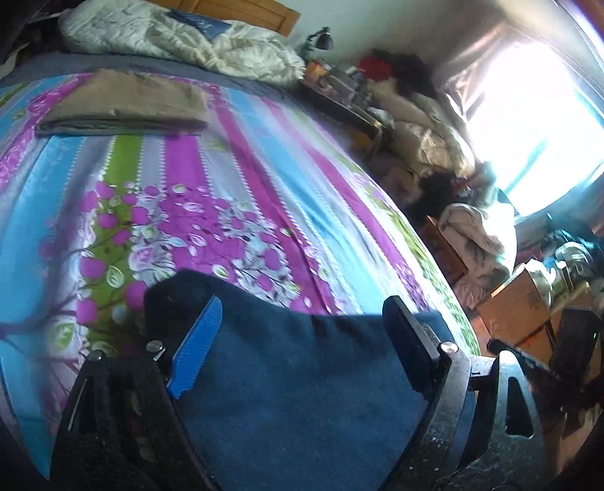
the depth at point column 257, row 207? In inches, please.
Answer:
12.2 inches.
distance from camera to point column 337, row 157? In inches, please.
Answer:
25.1 inches.
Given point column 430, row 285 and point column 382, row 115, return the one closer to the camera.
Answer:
Point column 430, row 285.
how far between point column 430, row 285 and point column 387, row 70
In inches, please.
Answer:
71.0 inches.
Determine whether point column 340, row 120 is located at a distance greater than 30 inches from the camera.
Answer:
Yes.
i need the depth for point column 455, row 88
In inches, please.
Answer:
46.8 inches.
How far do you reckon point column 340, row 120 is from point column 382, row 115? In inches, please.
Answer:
12.3 inches.
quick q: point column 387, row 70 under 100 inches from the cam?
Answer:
Yes.
